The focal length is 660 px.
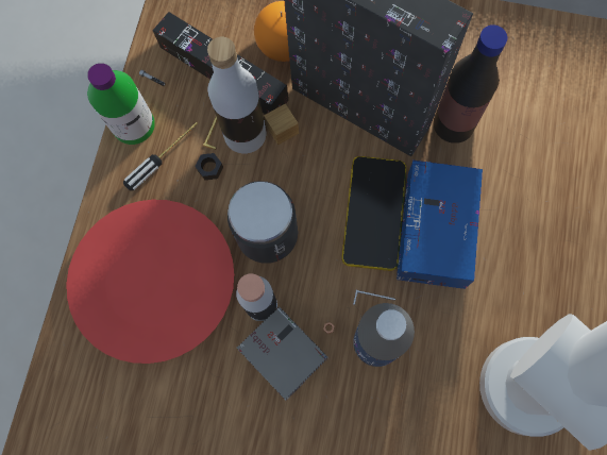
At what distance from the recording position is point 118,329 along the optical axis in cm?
86.8

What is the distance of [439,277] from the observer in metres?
0.834

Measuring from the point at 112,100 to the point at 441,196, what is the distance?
1.424ft

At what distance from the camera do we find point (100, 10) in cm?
173.9

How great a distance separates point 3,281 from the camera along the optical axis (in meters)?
1.554

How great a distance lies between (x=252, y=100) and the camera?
0.807 metres

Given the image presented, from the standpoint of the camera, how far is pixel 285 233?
0.807m

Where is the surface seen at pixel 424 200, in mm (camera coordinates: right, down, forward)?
(157, -35, 851)

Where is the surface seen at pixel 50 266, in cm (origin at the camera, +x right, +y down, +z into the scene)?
(-58.3, 8.9, 156.0)

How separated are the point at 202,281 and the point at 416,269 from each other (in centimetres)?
28.2

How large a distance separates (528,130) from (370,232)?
0.278m

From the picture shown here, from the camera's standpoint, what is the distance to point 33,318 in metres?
1.529

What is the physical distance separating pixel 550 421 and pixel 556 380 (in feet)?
0.649

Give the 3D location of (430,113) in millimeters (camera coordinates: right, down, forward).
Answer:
(160, -145, 828)

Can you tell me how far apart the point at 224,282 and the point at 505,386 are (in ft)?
1.246

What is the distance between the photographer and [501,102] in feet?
3.111

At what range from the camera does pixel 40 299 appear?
1540 millimetres

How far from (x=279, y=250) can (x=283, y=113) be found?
20.2 centimetres
